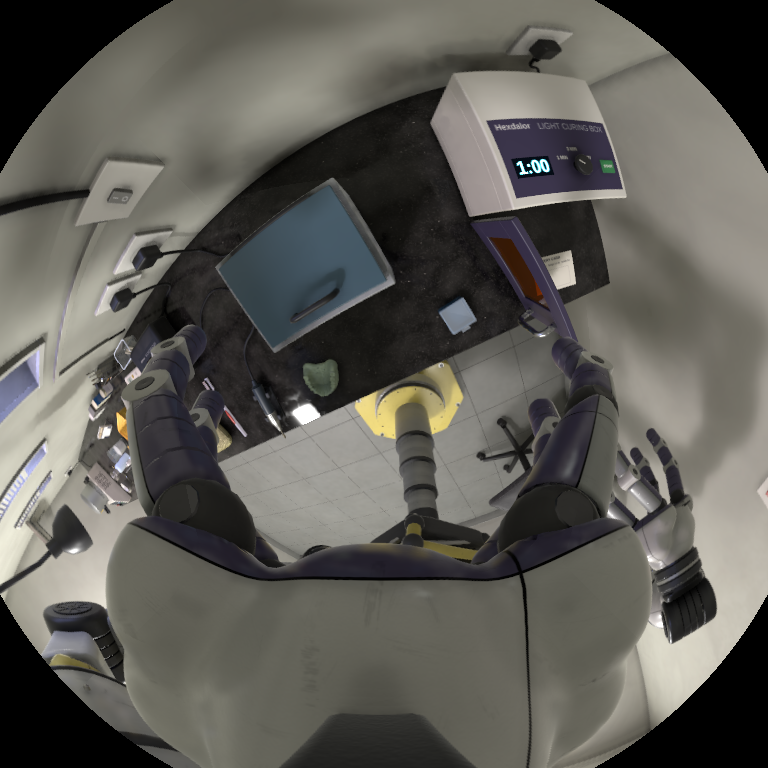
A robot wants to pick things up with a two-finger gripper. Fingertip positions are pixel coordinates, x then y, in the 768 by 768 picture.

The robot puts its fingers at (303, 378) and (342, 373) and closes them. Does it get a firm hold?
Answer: Yes

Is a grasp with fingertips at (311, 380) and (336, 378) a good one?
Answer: No

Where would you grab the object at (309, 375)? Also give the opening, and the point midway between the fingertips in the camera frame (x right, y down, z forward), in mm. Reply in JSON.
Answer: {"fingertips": [[300, 367], [341, 384]], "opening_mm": 90, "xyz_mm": [-125, -16, 512]}

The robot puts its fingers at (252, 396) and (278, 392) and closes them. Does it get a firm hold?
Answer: Yes

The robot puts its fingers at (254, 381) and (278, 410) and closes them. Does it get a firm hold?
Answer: No

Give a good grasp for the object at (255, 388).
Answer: [[251, 399], [282, 393]]

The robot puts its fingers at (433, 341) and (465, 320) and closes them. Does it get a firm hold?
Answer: No

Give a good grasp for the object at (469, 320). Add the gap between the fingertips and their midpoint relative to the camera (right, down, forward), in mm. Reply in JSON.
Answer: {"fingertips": [[440, 324], [472, 303]], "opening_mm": 71, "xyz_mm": [128, -124, 446]}

